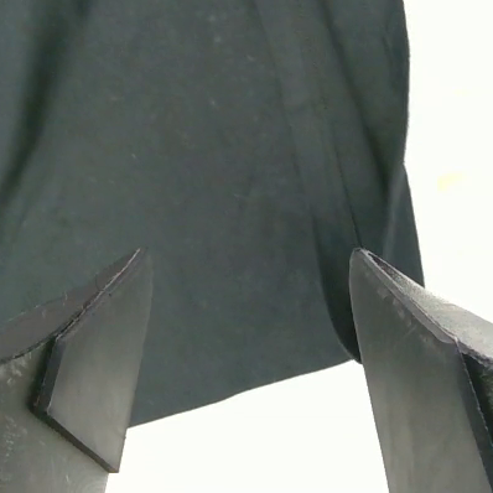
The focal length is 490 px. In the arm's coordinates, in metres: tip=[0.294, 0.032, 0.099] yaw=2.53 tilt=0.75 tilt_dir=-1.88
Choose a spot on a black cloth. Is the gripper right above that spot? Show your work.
Black cloth: at (91, 78)
Spot straight below the gripper: (299, 210)
Gap right in the image: about -0.107 m
Gap up in the image: about 0.064 m
Image right, in the arm's axes = (cos(yaw), sin(yaw)) = (cos(2.53), sin(2.53)) = (-0.819, 0.574)
Image up, in the arm's axes = (-sin(yaw), cos(yaw)) = (-0.574, -0.819)
Move = gap right * image right + gap up * image up = -0.107 * (-0.819, 0.574) + 0.064 * (-0.574, -0.819) = (0.051, -0.114) m
Goal = tip + move = (0.294, 0.032) + (0.051, -0.114) = (0.345, -0.082) m
Length of the move = sqrt(0.051^2 + (-0.114)^2) = 0.125 m
Lined up (within 0.02 m)? 0.125 >= 0.02, so no
